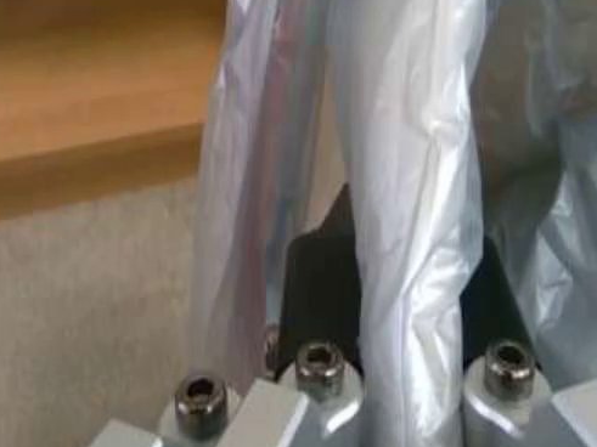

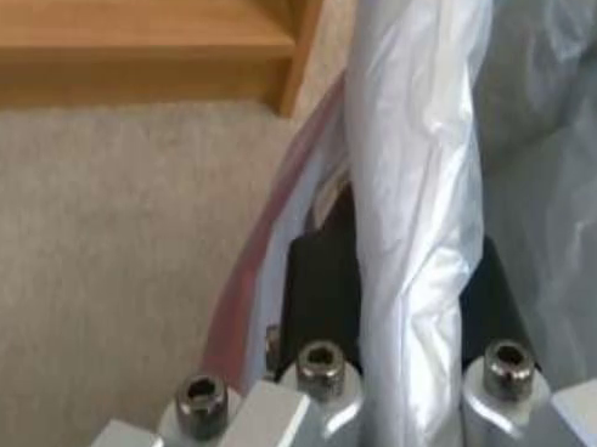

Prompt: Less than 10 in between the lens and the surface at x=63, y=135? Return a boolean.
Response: False

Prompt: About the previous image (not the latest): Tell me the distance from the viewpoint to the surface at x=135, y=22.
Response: 18.2 in

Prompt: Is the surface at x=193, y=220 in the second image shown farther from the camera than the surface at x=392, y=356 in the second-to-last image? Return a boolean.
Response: True

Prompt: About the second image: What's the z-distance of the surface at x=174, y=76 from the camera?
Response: 18.2 in

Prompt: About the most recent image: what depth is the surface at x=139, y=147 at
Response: 18.4 in

